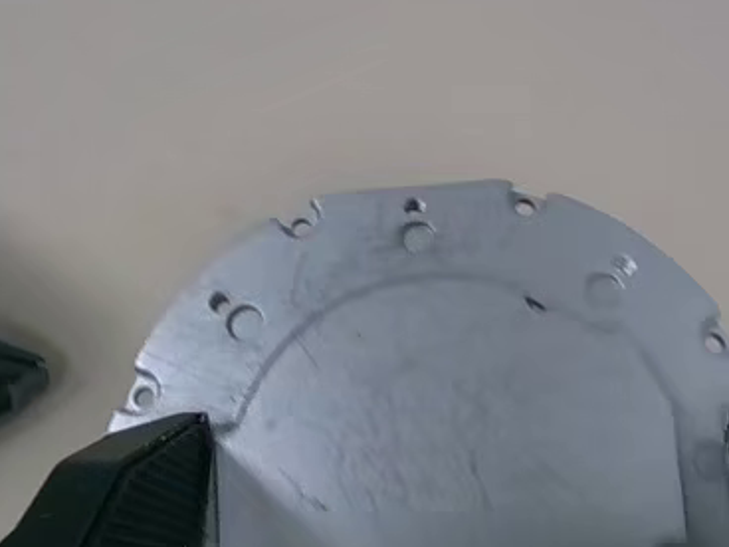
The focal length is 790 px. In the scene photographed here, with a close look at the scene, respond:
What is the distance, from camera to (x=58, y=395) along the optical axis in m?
0.16

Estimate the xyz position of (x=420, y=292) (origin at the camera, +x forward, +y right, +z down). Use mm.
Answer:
(104, 8, 3)

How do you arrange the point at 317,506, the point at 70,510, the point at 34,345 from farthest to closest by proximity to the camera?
the point at 34,345, the point at 317,506, the point at 70,510

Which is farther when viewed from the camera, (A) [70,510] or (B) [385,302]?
(B) [385,302]

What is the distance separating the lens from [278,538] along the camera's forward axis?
0.303 ft

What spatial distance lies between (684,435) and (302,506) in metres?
0.05

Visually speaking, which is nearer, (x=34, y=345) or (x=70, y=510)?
(x=70, y=510)

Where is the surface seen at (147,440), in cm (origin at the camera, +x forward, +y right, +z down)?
(8.5, -2.4, 1.8)

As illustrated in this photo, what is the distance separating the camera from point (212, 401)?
0.10m

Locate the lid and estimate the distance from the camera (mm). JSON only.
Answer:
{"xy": [448, 492], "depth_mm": 92}

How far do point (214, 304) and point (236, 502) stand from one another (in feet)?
0.09

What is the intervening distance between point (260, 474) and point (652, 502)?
0.157ft

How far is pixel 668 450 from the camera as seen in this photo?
3.66 inches

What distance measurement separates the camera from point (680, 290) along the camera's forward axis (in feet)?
0.34

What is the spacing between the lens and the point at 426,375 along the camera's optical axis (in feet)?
0.32

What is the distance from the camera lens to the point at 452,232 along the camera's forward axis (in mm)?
106

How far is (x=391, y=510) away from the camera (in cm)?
9.2
